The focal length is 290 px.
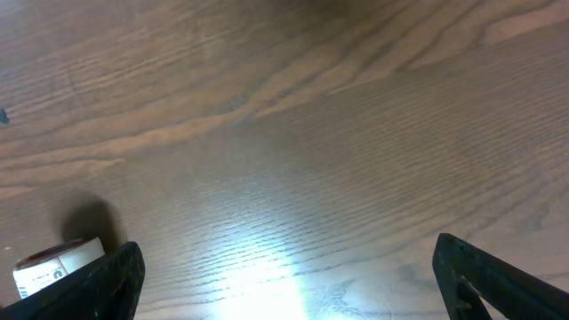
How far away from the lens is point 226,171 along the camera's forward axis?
0.286m

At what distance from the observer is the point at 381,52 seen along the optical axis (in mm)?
266

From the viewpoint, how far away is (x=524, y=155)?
0.263m

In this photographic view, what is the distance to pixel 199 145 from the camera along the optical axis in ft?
0.937

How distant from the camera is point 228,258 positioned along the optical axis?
29.2 cm

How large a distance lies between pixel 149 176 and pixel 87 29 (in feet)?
0.523

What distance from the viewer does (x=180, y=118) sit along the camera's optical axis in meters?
0.285

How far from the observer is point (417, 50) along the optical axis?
0.264m

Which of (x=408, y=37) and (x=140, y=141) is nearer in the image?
(x=408, y=37)

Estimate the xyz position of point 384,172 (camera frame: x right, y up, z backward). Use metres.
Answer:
(0.098, -0.013, -0.274)

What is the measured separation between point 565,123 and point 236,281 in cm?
34.2

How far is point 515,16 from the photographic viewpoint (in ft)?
0.839

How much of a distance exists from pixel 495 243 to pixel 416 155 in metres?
0.113

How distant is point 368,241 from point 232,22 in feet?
0.814

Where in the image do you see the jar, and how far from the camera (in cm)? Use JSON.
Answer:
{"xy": [53, 266], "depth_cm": 23.7}

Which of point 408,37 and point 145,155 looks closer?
point 408,37

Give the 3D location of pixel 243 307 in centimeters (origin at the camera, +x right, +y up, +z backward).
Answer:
(-4.0, -15.2, -29.4)
